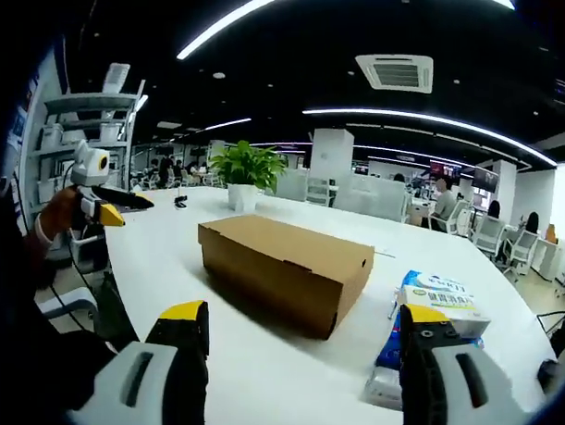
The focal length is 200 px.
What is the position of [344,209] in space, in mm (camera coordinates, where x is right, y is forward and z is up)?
(414, 1260, 20)

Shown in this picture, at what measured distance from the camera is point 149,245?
0.43 metres

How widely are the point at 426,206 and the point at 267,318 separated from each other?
3070 mm

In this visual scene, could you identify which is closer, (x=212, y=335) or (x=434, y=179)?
(x=212, y=335)

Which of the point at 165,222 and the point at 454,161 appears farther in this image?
the point at 454,161

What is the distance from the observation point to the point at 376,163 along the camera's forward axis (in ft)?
16.42

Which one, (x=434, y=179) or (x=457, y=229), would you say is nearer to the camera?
(x=457, y=229)

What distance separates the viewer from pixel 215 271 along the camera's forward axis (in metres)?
0.34

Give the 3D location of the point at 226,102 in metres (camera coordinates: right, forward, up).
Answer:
(-1.370, 3.946, 2.598)

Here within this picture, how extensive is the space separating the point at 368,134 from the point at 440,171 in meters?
3.05

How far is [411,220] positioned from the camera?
245.3cm

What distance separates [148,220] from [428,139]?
6.17m

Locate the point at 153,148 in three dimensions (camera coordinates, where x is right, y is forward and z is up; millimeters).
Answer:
(-3883, 4690, 1924)

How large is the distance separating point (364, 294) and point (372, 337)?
0.11m

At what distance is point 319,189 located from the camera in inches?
150.28

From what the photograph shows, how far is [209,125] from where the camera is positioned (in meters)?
4.98

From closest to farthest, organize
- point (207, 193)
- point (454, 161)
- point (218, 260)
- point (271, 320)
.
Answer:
point (271, 320) → point (218, 260) → point (207, 193) → point (454, 161)

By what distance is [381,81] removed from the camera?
82.61 inches

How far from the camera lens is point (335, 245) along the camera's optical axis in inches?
11.70

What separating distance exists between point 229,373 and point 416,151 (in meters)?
6.01

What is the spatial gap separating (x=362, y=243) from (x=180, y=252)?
552mm

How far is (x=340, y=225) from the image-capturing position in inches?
32.17

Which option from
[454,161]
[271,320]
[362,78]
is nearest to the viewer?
[271,320]
